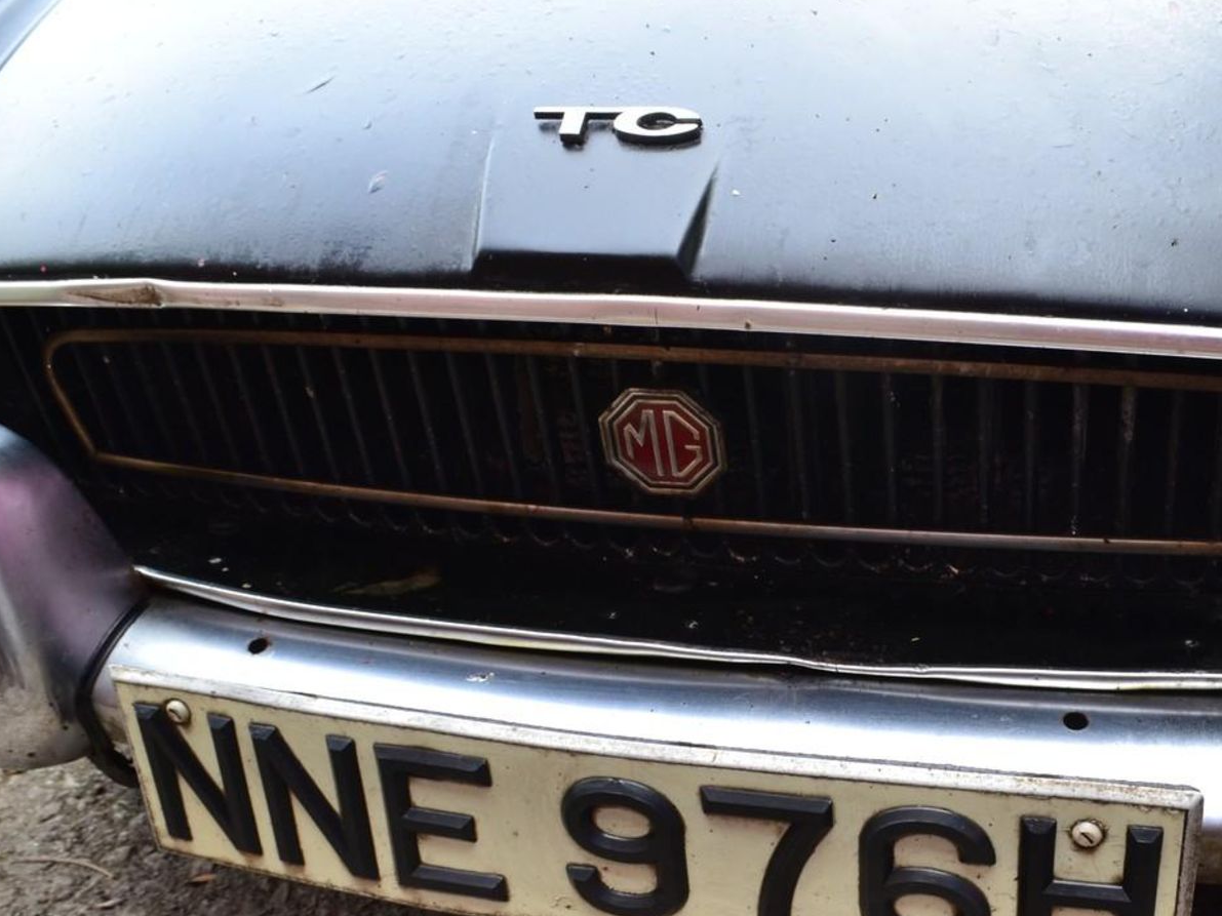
Operator: Depth reading at the chrome grille surround at [903, 321]?
Robot: 1.009 metres
Operator: I want to know how far the surface at [999, 156] is from the camera.
Robot: 1.047 metres
Operator: Please determine how far apart the mg badge at [663, 441] and the black radiator grille at [804, 474] are.
Robot: 0.081 metres
Operator: In this photo, does the mg badge at [663, 441] lie less than 0.7 metres from the point the shot was taken from?
Robot: no
Operator: What's the range from the camera to the tc lettering badge at [625, 122]?
Robot: 1.079 metres
